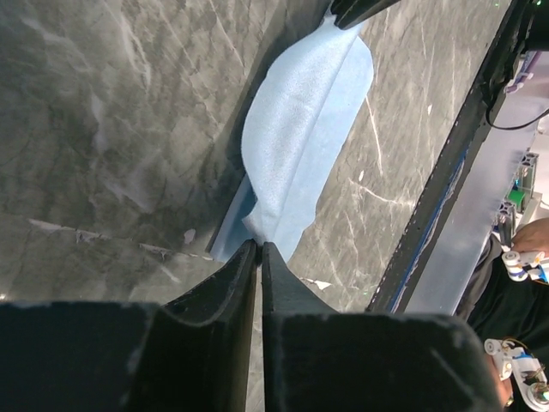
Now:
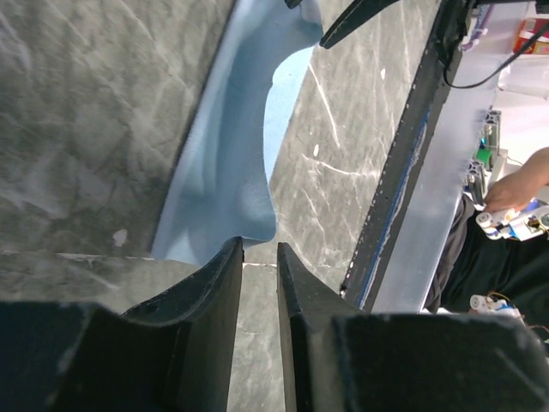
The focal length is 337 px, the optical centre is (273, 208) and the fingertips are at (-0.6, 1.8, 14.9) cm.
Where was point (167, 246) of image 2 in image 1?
[223, 249]
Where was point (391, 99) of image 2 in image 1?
[434, 134]
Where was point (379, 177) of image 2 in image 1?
[414, 207]
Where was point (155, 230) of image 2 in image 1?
[217, 233]
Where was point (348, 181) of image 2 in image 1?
[386, 208]
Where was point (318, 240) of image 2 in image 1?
[351, 262]
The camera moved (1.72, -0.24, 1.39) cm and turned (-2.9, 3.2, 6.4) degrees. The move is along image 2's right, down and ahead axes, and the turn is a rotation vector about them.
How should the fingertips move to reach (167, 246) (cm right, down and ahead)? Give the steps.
Same point in image 1: (223, 249)
Lens distortion: small
Corrected for the turn = (223, 249) rotated by (2.9, -3.2, -6.4) degrees = (208, 239)
Shift in x = 208 - 167 = 41 px
Pixels from centre = 208 - 273 = -65 px
Depth = (focal length * move right - pixels from centre * move ahead) / shift = (337 * 1.72 - (-65) * 1.39) / 41 = (579.64 - (-90.35)) / 41 = 669.99 / 41 = 16.3 cm
Right of the camera = (x - centre x) * depth / focal length = (167 - 273) * 16.3 / 337 = -5.1 cm
Down from the camera = (y - centre y) * depth / focal length = (246 - 208) * 16.3 / 337 = 1.8 cm
From the fingertips = (right, down, depth) - fingertips = (-5.1, 1.8, 16.3) - (-0.6, 1.8, 14.9) = (-4.5, 0.0, 1.4) cm
If I closed now, would that point be between the fingertips? maybe
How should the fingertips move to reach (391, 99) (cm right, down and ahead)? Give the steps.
Same point in image 1: (434, 134)
Lens distortion: small
Corrected for the turn = (434, 134) rotated by (2.9, -3.2, -6.4) degrees = (404, 102)
Shift in x = 404 - 391 = 13 px
Pixels from centre = 404 - 273 = 131 px
Depth = (focal length * move right - pixels from centre * move ahead) / shift = (337 * 1.72 - 131 * 1.39) / 13 = (579.64 - 182.09) / 13 = 397.55 / 13 = 30.6 cm
Right of the camera = (x - centre x) * depth / focal length = (391 - 273) * 30.6 / 337 = 10.7 cm
Down from the camera = (y - centre y) * depth / focal length = (99 - 208) * 30.6 / 337 = -9.9 cm
From the fingertips = (right, down, depth) - fingertips = (10.7, -9.9, 30.6) - (-0.6, 1.8, 14.9) = (11.3, -11.7, 15.7) cm
If I closed now, would that point be between the fingertips? no
